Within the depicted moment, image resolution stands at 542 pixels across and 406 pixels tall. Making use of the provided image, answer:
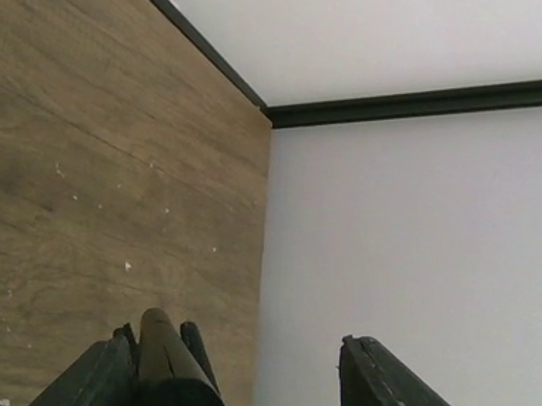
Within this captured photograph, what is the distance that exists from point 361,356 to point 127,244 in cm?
46.3

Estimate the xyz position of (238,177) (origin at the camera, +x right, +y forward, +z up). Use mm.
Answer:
(-44, 757, 35)

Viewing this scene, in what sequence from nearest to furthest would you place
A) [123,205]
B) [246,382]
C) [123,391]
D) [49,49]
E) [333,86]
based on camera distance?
[123,391] → [49,49] → [123,205] → [246,382] → [333,86]

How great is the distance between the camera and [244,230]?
771 millimetres

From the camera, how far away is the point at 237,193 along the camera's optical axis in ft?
2.460

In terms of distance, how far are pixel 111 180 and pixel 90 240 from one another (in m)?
0.061

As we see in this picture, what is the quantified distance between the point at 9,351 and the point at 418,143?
2.103 ft

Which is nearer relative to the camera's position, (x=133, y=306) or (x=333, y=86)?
(x=133, y=306)

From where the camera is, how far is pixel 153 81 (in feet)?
1.867

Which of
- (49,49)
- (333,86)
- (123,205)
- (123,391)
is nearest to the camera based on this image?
(123,391)

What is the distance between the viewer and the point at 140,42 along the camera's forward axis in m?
0.548

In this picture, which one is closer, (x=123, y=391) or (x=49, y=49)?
(x=123, y=391)

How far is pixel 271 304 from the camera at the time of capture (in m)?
0.854

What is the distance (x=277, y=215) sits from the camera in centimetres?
89.1

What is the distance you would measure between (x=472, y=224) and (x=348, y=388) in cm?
74.5

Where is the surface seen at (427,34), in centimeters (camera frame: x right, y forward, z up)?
(19.1, 68.6, 20.7)

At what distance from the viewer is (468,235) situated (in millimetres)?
789

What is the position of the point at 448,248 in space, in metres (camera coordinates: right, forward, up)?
(0.243, 0.793, -0.062)

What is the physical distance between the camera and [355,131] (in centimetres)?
88.8

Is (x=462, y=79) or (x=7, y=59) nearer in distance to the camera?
(x=7, y=59)

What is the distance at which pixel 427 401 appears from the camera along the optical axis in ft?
0.236

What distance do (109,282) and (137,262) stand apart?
0.046 metres

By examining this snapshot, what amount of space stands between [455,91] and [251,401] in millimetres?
526
